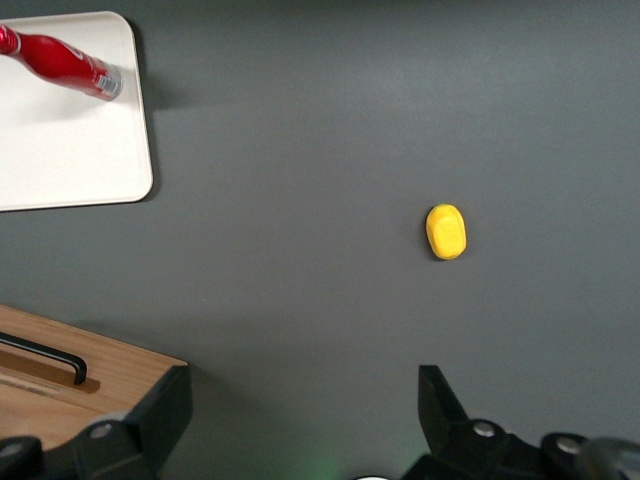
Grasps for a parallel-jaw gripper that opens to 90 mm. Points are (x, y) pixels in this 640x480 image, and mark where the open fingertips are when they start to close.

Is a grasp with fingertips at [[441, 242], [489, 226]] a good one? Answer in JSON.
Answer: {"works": false, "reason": "finger_hits_object"}

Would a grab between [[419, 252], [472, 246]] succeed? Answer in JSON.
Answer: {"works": true}

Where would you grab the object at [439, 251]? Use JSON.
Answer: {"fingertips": [[419, 235], [466, 227]]}

